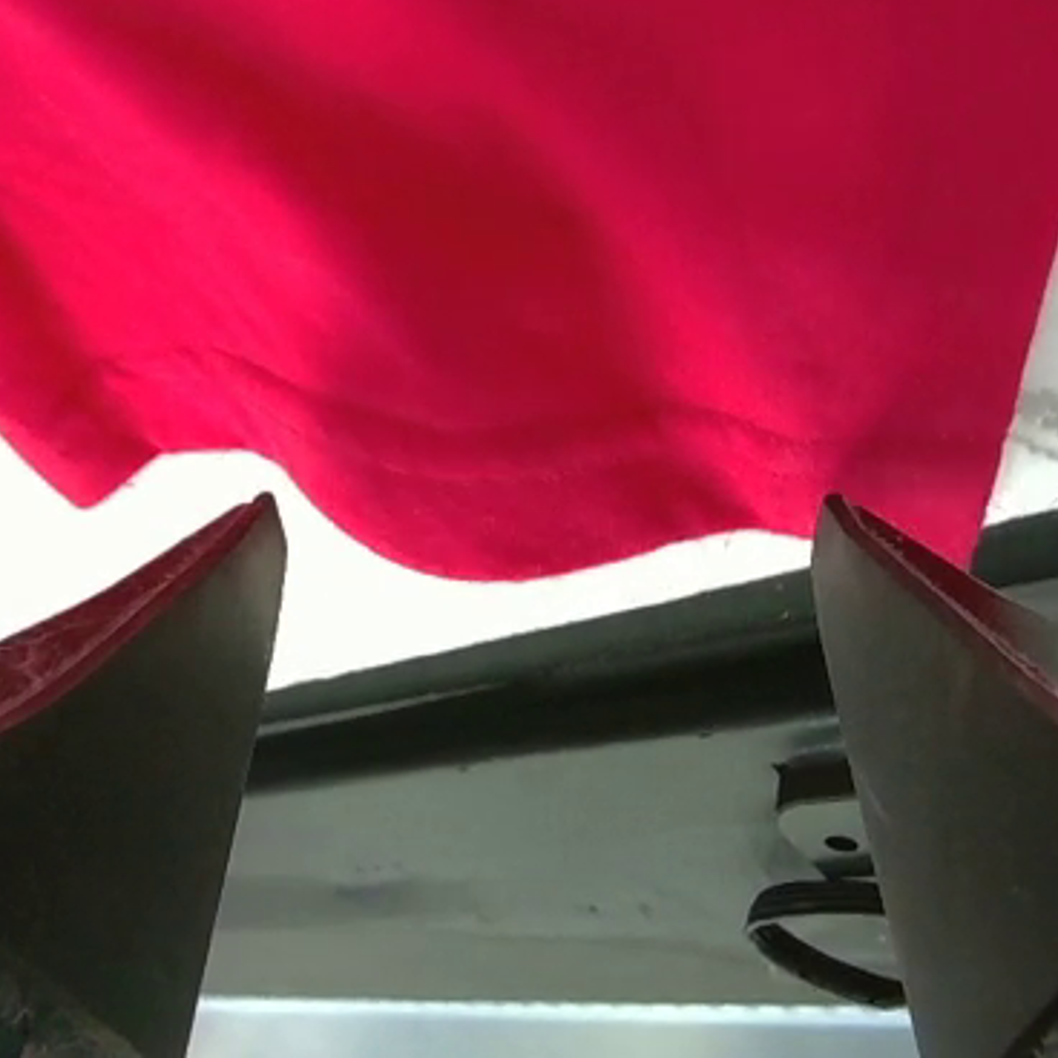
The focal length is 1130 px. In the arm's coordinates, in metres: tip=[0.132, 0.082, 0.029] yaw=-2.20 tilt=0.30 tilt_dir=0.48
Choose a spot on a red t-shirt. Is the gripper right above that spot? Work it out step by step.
Red t-shirt: pixel (516, 107)
Where the gripper would land: (571, 450)
Error right in the picture ≈ -0.007 m
Error up in the picture ≈ 0.053 m
Picture right, in the arm's axes = (cos(yaw), sin(yaw)) = (cos(-2.20), sin(-2.20)) = (-0.589, -0.808)
Picture up, in the arm's axes = (-sin(yaw), cos(yaw)) = (0.808, -0.589)
Move = error right · picture right + error up · picture up = -0.007 · (-0.589, -0.808) + 0.053 · (0.808, -0.589) = (0.047, -0.026) m
Goal = tip + move = (0.132, 0.082) + (0.047, -0.026) = (0.179, 0.056) m
Distance to move = √(0.047² + (-0.026)²) = 0.054 m
Lined up (within 0.02 m)? 0.054 ≥ 0.02, so no
